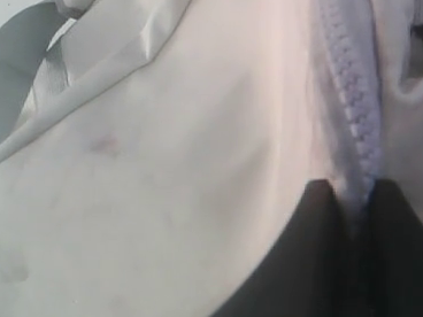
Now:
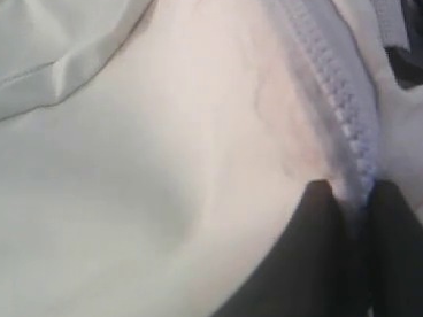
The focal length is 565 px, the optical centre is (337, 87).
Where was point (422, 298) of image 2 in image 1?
on the gripper
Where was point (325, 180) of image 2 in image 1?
moved
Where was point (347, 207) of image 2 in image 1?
on the gripper
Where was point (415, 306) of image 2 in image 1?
on the gripper
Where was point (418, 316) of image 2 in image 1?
on the gripper
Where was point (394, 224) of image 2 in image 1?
on the gripper
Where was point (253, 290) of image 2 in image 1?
on the gripper
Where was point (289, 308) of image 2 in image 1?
on the gripper
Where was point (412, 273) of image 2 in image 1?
on the gripper
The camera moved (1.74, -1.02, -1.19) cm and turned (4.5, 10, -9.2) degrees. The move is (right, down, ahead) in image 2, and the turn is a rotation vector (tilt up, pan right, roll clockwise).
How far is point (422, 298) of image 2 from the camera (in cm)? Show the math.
In image 1: it moves with the camera, so can't triangulate
Depth ≈ 7.5 cm
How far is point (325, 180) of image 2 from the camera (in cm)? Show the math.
In image 1: it moved, so can't triangulate
Depth ≈ 11.8 cm
